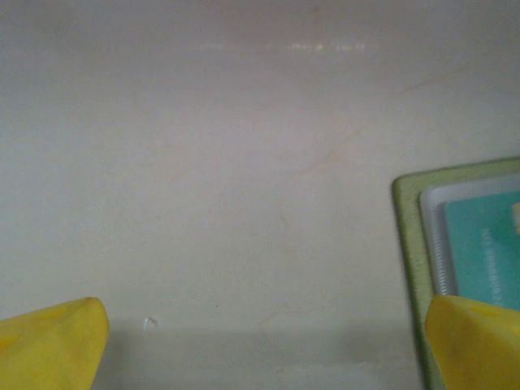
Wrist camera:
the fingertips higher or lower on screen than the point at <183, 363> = higher
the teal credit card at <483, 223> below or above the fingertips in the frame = above
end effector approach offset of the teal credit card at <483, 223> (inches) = 1.2
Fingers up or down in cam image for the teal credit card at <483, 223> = up
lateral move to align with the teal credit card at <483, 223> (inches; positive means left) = -3.1
